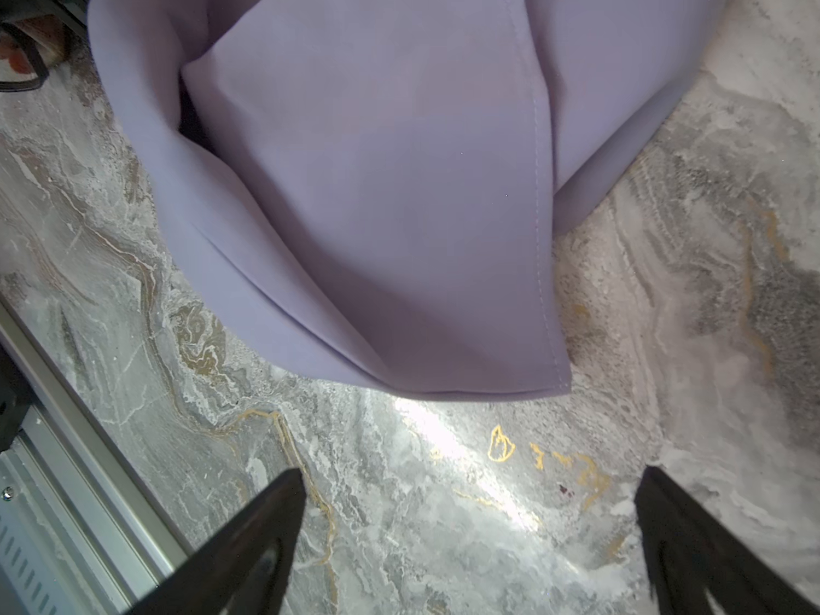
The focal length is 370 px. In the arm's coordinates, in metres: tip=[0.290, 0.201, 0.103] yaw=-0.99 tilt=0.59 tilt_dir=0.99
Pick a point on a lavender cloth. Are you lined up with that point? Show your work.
Lavender cloth: pixel (429, 105)
Where the gripper would land: (515, 403)
Error right in the picture ≈ -0.028 m
Error up in the picture ≈ 0.122 m
Picture right, in the arm's axes = (cos(yaw), sin(yaw)) = (cos(-0.99), sin(-0.99)) = (0.549, -0.836)
Picture up, in the arm's axes = (-sin(yaw), cos(yaw)) = (0.836, 0.549)
Move = error right × picture right + error up × picture up = -0.028 × (0.549, -0.836) + 0.122 × (0.836, 0.549) = (0.087, 0.090) m
New position = tip + move = (0.290, 0.201) + (0.087, 0.090) = (0.377, 0.291) m
Length of the move = √(0.087² + 0.090²) = 0.125 m
Lined up (within 0.02 m)? 0.125 ≥ 0.02, so no
